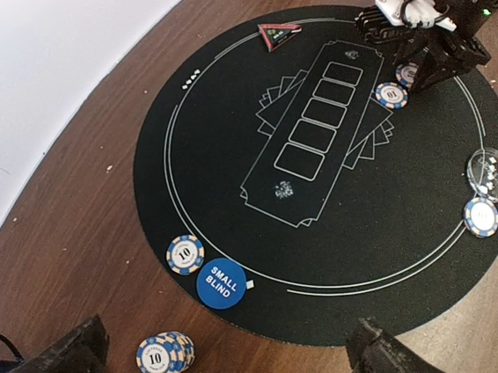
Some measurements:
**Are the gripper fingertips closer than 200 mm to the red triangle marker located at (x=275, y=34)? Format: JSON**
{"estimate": false}

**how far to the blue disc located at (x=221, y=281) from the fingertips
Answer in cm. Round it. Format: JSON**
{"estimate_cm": 18}

